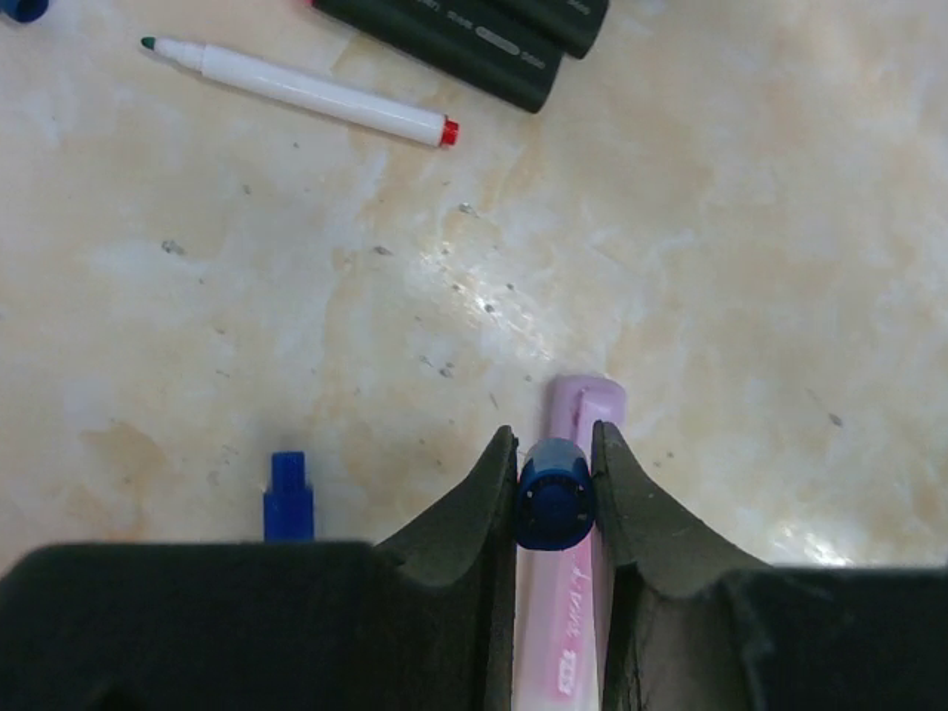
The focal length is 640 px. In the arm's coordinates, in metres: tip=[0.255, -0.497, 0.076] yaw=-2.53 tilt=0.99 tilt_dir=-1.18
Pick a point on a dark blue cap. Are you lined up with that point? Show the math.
Dark blue cap: at (289, 495)
Spot straight below the gripper: (500, 430)
Error right in the image ≈ -0.062 m
Error up in the image ≈ -0.017 m
Image right, in the arm's axes = (cos(yaw), sin(yaw)) = (cos(-2.53), sin(-2.53)) = (-0.819, -0.574)
Image up, in the arm's axes = (-sin(yaw), cos(yaw)) = (0.574, -0.819)
Move = error right × image right + error up × image up = -0.062 × (-0.819, -0.574) + (-0.017) × (0.574, -0.819) = (0.041, 0.050) m
New position = tip + move = (0.255, -0.497) + (0.041, 0.050) = (0.296, -0.447) m
Length of the move = √(0.041² + 0.050²) = 0.065 m
Lined up (within 0.02 m)? 0.065 ≥ 0.02, so no
